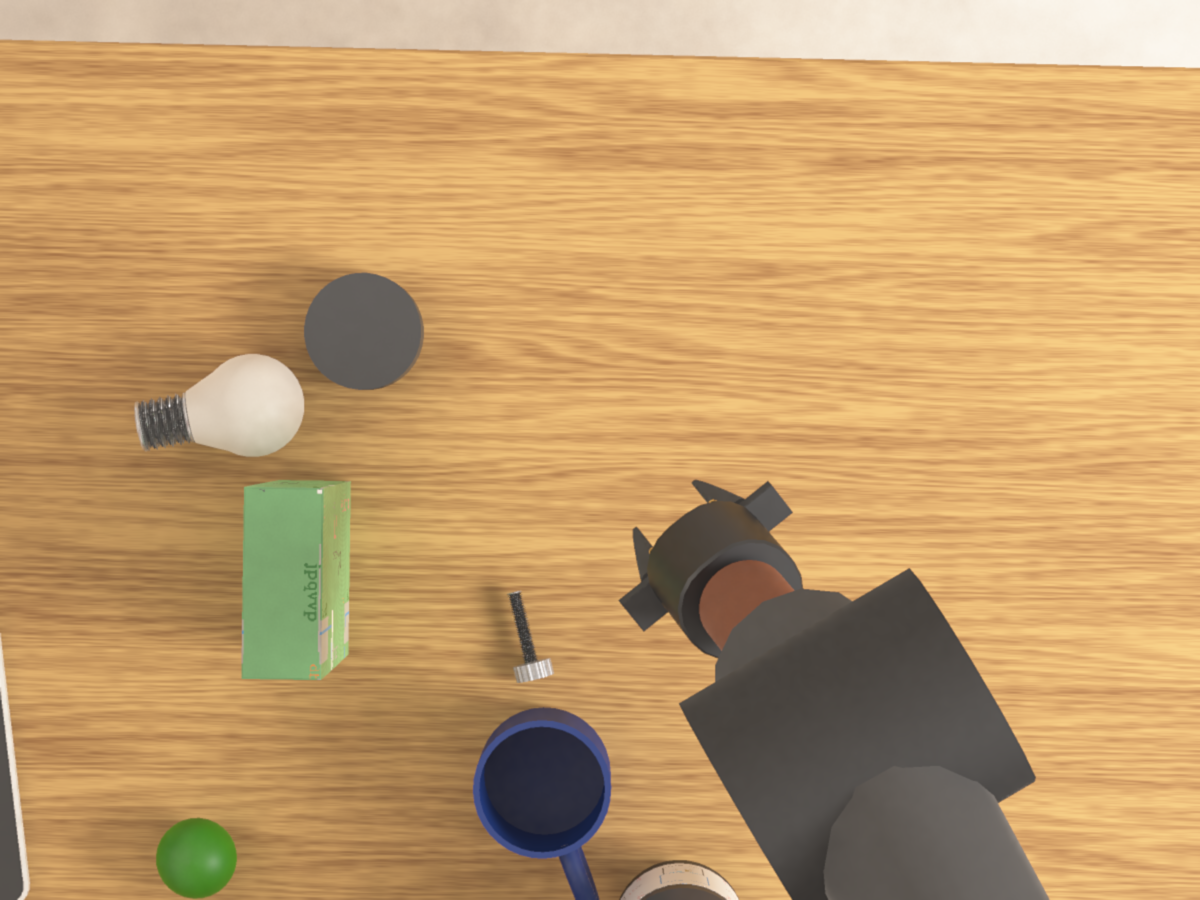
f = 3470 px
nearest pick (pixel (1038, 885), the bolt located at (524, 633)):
Pixel (1038, 885)
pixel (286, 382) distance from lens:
1.7 m
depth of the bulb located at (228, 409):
1.7 m
